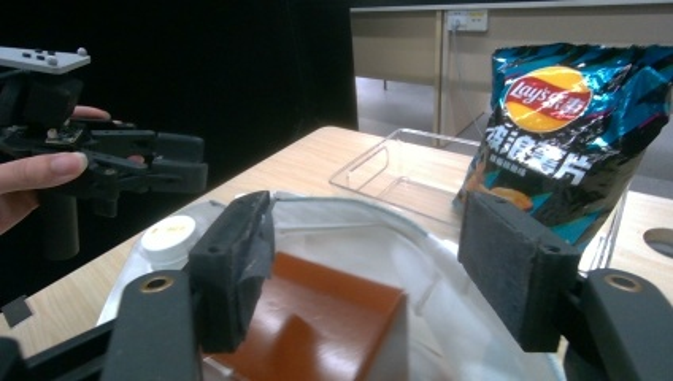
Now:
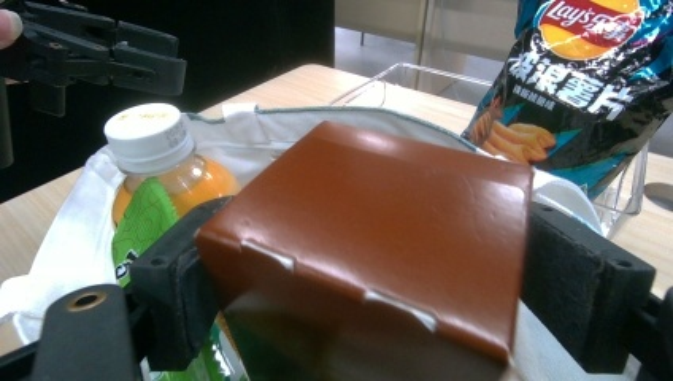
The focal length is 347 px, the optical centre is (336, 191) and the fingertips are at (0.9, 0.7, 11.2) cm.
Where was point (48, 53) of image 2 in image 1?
[104, 178]
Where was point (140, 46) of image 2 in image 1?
[172, 157]
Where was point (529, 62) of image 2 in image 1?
[500, 135]
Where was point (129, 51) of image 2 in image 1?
[163, 164]
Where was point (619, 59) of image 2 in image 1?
[576, 131]
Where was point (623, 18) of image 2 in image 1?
[574, 95]
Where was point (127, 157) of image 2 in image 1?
[157, 262]
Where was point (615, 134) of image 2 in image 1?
[582, 196]
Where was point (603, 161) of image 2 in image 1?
[579, 219]
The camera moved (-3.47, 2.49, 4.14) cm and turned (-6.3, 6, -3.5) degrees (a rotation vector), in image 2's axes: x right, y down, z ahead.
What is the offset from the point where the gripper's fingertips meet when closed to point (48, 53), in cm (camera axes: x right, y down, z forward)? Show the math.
In image 1: (104, 178)
Lens distortion: small
Without the rotation = (104, 178) rotated by (6.3, -6, 3.5) degrees = (46, 120)
Shift in y = 120 - 53 = 67 px
Pixels from centre = 120 - 191 = -71 px
Depth = (focal length × move down - pixels from centre × move ahead) / shift = (347 × 2.49 - (-71) × 4.14) / 67 = (864.03 - (-293.94)) / 67 = 1157.97 / 67 = 17.3 cm
Right of the camera ≈ -14.5 cm
Down from the camera ≈ -7.0 cm
Offset = (right, down, depth) - fingertips = (-14.5, -7.0, 17.3) - (0.9, 0.7, 11.2) = (-15.4, -7.7, 6.1) cm
Between the fingers? no
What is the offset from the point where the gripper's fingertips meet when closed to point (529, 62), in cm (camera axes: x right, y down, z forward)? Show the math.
In image 1: (500, 135)
Lens distortion: small
Without the rotation = (500, 135) rotated by (6.3, -6, 3.5) degrees = (465, 107)
Shift in x = 465 - 529 = -64 px
Pixels from centre = 465 - 336 = 129 px
Depth = (focal length × move right - pixels from centre × move ahead) / shift = (347 × (-3.47) - 129 × 4.14) / (-64) = (-1204.09 - 534.06) / (-64) = -1738.15 / (-64) = 27.2 cm
Right of the camera ≈ 15.3 cm
Down from the camera ≈ -10.2 cm
Offset = (right, down, depth) - fingertips = (15.3, -10.2, 27.2) - (0.9, 0.7, 11.2) = (14.4, -10.9, 16.0) cm
Between the fingers? no
